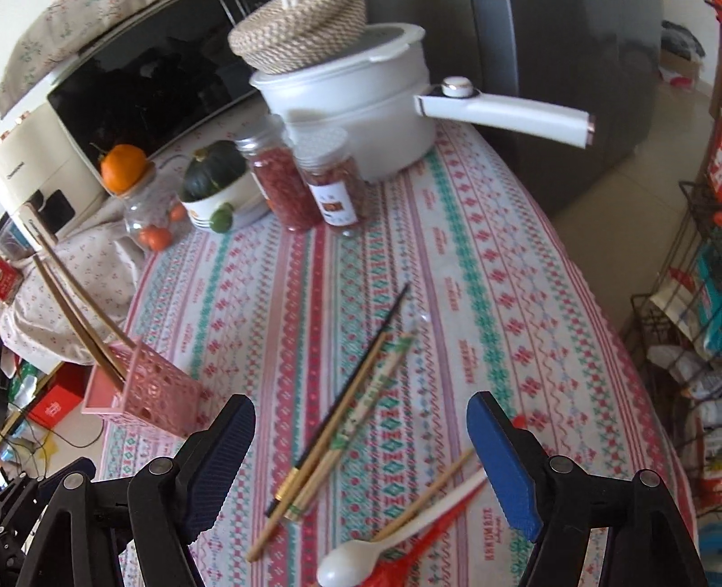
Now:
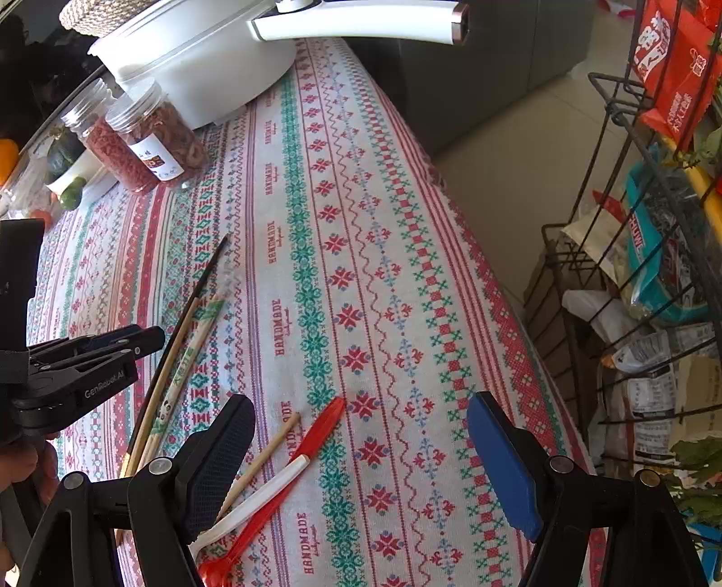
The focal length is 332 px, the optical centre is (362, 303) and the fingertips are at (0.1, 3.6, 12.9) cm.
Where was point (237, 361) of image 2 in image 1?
[430, 387]
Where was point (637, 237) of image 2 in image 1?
[706, 301]
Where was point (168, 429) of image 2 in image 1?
[350, 445]
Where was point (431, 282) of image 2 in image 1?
[579, 332]
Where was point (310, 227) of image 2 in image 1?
[484, 285]
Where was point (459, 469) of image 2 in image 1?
[604, 462]
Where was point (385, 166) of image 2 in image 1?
[534, 243]
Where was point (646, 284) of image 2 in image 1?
[713, 333]
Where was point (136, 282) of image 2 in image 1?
[303, 312]
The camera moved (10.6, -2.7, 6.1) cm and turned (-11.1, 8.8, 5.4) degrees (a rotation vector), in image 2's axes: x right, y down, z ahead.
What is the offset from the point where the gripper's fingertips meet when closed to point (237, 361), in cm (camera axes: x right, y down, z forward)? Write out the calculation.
Match in image 1: (430, 387)
Lens distortion: too large to triangulate
Depth by eye: about 21.8 cm
Right of the camera: about -8.8 cm
Down from the camera: about 4.0 cm
Offset = (right, down, depth) - fingertips = (-8.8, 4.0, 21.8) - (0.1, 3.6, 12.9) = (-8.9, 0.4, 8.9) cm
Would closing now pinch that exact spot? no
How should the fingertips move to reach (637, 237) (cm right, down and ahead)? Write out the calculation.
Match in image 1: (706, 301)
Lens distortion: too large to triangulate
Depth by eye: about 16.2 cm
Right of the camera: about 18.4 cm
Down from the camera: about -4.4 cm
Offset = (right, down, depth) - fingertips = (18.4, -4.4, 16.2) - (0.1, 3.6, 12.9) = (18.3, -8.0, 3.3) cm
Would closing now pinch that exact spot? no
